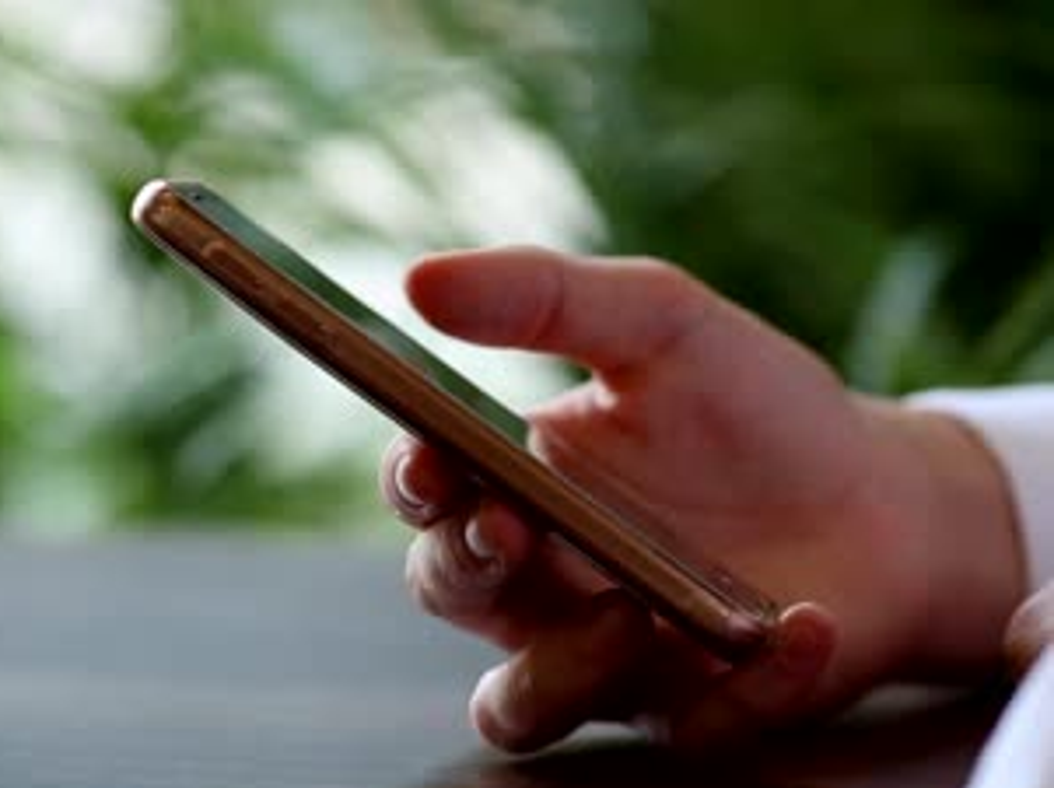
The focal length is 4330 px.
The maximum extent of the smartphone is roughly 13.7 cm.
Relative to the camera, the smartphone sits at a depth of 77.7 cm.
